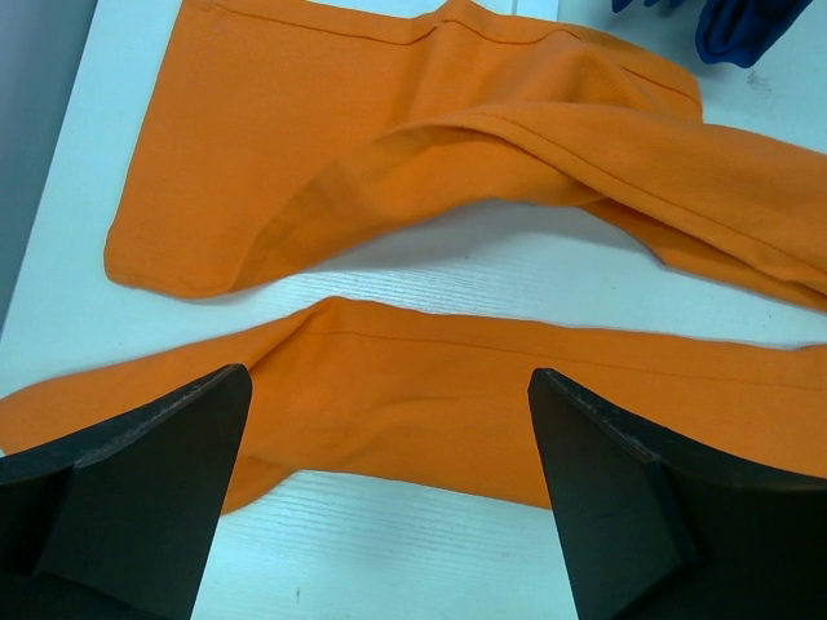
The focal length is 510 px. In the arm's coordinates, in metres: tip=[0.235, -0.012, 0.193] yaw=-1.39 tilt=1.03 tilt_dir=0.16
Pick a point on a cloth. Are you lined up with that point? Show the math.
Cloth: at (737, 31)
Where the gripper would land if lowered vertically: (390, 385)
Offset right in the picture ≈ 0.212 m
Offset up in the picture ≈ 0.215 m
Picture right, in the arm's axes = (cos(yaw), sin(yaw)) = (cos(-1.39), sin(-1.39)) = (0.180, -0.984)
Picture up, in the arm's axes = (-sin(yaw), cos(yaw)) = (0.984, 0.180)
Move = offset right × picture right + offset up × picture up = 0.212 × (0.180, -0.984) + 0.215 × (0.984, 0.180) = (0.250, -0.170) m
New position = tip + move = (0.235, -0.012) + (0.250, -0.170) = (0.485, -0.182) m
Distance to move = √(0.250² + (-0.170)²) = 0.302 m
Lined up (within 0.02 m)? 0.302 ≥ 0.02, so no
